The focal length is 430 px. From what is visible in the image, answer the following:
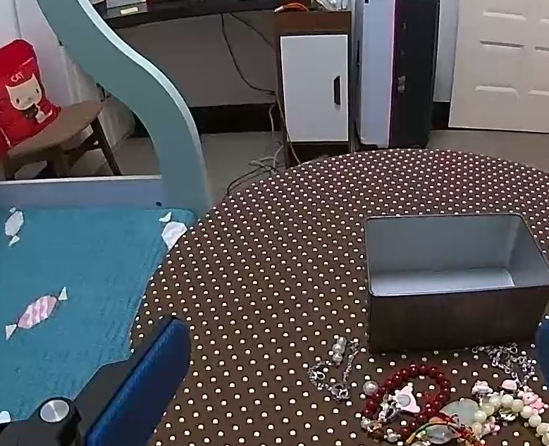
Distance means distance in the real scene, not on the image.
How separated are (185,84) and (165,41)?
283 millimetres

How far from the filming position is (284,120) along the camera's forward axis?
1762 millimetres

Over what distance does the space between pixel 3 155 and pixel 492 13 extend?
2352mm

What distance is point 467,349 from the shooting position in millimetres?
311

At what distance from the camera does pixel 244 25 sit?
212.1cm

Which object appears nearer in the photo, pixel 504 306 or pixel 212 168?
pixel 504 306

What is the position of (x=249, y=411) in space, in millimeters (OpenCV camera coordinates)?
(-23, 137, 297)

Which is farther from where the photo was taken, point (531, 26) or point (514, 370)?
point (531, 26)

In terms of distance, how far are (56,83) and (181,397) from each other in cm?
195.2

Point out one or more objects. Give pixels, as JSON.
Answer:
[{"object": "grey tin", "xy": [458, 288]}]

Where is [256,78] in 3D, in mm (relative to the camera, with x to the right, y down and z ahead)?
(-119, -785, 2287)

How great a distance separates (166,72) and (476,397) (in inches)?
95.54

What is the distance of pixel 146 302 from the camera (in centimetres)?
39.8

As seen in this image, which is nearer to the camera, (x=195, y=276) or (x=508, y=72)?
(x=195, y=276)

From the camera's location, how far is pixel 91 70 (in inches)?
32.12

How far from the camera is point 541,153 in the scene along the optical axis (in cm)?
191.2

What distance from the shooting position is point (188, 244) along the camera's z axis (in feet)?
1.52

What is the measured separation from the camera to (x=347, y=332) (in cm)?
34.6
